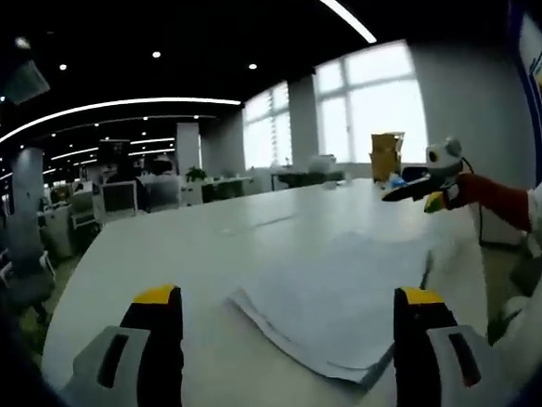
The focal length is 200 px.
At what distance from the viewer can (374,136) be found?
1488mm

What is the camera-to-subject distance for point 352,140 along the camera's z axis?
102.36 inches

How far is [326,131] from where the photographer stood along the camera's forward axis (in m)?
2.92

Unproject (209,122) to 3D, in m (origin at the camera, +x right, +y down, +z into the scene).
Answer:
(-2.201, -2.820, 6.210)

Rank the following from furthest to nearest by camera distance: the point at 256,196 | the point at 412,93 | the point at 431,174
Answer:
the point at 412,93 > the point at 256,196 > the point at 431,174

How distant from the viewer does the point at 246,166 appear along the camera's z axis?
4.95 metres

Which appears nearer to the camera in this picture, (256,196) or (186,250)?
(186,250)

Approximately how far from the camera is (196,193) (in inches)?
121.59

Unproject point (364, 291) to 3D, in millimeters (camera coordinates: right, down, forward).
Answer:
(125, 121, 225)

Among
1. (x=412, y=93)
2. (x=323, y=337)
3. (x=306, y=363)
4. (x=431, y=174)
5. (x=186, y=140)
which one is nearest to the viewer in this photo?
(x=306, y=363)

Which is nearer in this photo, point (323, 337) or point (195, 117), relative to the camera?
point (323, 337)

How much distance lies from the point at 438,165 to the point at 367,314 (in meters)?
0.31

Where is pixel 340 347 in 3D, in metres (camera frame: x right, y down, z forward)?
(0.064, 0.140, 0.144)

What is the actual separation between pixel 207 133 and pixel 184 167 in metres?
1.70

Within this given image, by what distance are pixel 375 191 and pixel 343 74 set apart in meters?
2.42

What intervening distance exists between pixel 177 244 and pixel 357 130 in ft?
9.12

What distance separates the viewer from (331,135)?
285.8 centimetres

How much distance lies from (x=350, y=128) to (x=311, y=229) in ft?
8.54

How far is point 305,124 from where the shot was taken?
3.19 m

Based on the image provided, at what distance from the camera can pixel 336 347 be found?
145 mm

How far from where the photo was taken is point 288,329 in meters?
0.18

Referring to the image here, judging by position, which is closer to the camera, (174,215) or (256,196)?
(174,215)

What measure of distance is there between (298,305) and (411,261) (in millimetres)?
219
